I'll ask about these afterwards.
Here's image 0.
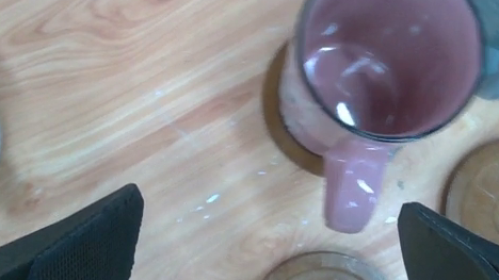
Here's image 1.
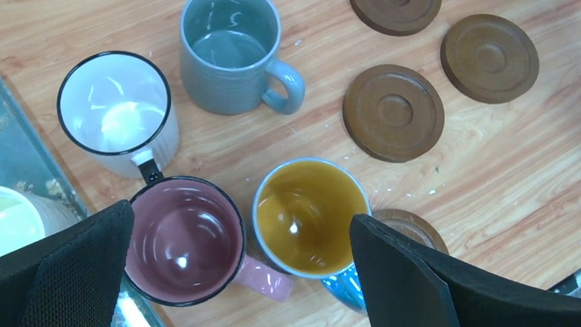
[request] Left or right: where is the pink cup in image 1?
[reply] left
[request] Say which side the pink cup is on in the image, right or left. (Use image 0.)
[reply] right
